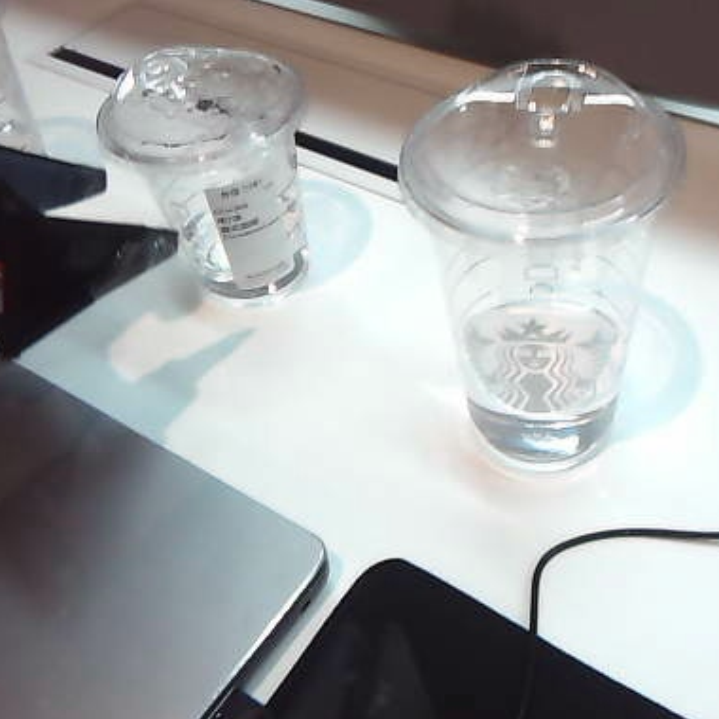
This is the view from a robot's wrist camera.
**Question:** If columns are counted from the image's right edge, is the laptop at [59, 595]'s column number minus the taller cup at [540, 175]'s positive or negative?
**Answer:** positive

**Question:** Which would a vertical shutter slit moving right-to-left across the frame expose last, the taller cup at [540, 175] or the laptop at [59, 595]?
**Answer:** the laptop

